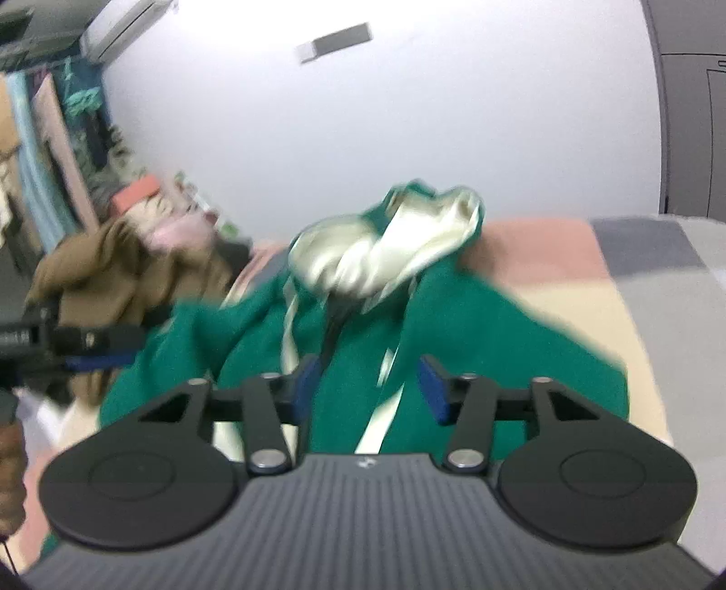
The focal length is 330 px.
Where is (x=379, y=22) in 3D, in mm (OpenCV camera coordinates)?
(55, -1090, 1081)

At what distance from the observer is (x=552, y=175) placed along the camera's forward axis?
123.3 centimetres

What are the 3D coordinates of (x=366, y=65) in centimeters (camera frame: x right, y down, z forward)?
(0.2, -92.9, 120.6)

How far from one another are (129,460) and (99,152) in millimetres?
1916

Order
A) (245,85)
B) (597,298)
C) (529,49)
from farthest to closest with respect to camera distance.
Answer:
(245,85) > (529,49) > (597,298)

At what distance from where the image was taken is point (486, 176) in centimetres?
133.5

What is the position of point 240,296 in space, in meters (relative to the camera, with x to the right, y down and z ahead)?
(-0.224, 0.023, 0.564)

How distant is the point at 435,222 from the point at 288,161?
4.341 feet

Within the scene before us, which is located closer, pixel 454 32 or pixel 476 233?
pixel 476 233

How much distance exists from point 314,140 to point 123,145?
1.362 metres

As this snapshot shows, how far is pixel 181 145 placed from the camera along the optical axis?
1.599 m

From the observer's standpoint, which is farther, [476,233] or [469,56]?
[469,56]

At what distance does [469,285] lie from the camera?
344 mm

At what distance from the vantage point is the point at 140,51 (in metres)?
1.284

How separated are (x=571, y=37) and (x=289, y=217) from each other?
1616 millimetres

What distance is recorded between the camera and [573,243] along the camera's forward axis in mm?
400

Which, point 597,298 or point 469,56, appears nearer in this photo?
point 597,298

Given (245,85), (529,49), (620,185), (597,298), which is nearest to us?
(597,298)

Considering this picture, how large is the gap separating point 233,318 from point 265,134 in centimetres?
138.5

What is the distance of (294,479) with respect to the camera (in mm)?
51

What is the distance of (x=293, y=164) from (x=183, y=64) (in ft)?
2.971

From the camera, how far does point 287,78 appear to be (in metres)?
1.306

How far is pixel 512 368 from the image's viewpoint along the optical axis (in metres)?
0.236
